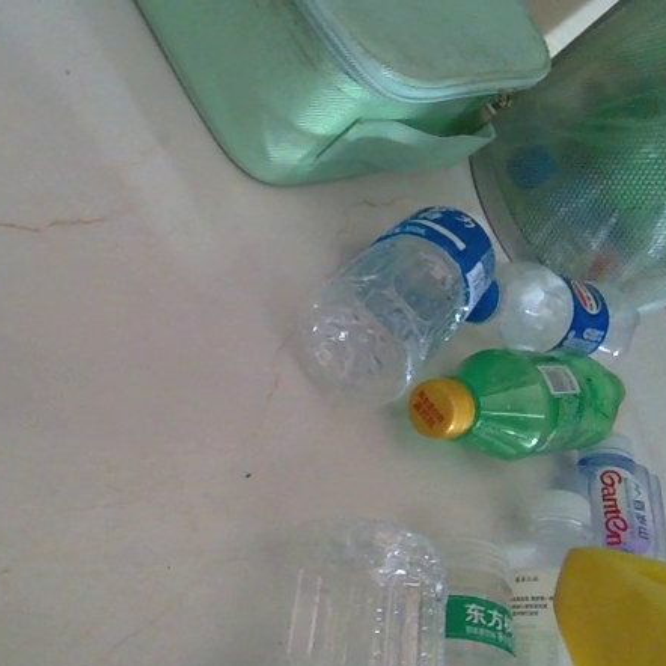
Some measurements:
Query: Is the arm more likely to bump nearby things while moving the yellow cap at (440, 403) than while moving the green-labelled bottle at (514, 406)?
Result: no
Query: Would the claim that the green-labelled bottle at (514, 406) is smaller than the yellow cap at (440, 403) be incorrect for the real objects?
Result: yes
Query: In the picture, is moving to the green-labelled bottle at (514, 406) from the centre a move away from or towards the left edge?
Result: away from
